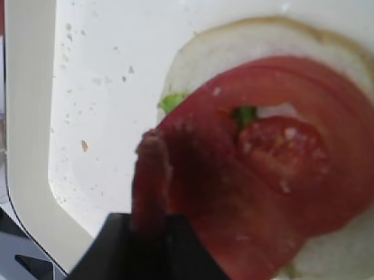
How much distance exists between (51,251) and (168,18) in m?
0.163

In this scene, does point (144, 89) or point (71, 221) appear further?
point (71, 221)

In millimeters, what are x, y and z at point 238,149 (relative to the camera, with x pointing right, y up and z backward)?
(16, -3, -141)

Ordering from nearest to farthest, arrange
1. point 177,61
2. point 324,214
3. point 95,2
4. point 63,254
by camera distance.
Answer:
point 324,214
point 177,61
point 95,2
point 63,254

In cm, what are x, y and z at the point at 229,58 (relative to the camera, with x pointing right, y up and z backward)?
(1.3, 2.6, -14.3)

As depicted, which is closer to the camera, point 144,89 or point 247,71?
point 247,71

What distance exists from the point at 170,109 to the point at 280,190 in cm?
5.1

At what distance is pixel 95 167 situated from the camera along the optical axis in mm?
241

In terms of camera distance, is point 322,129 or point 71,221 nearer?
point 322,129

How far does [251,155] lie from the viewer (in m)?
0.139

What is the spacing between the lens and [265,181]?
0.139 m

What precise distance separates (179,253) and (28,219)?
203mm

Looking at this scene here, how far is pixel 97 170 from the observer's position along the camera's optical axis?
0.241 metres

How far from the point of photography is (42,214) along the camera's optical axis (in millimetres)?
276

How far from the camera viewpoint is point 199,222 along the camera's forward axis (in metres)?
0.156

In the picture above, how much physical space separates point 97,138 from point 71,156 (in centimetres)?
3.2

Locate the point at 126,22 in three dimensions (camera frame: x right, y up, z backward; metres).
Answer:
(-0.026, 0.051, -0.188)

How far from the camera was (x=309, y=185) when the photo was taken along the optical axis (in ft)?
0.433

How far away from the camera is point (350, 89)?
0.389 ft

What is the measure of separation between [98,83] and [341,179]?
0.128 meters

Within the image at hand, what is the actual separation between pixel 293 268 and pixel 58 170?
6.40 inches

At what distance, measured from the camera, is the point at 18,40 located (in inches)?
8.40

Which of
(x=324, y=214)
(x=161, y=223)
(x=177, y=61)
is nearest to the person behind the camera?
(x=161, y=223)
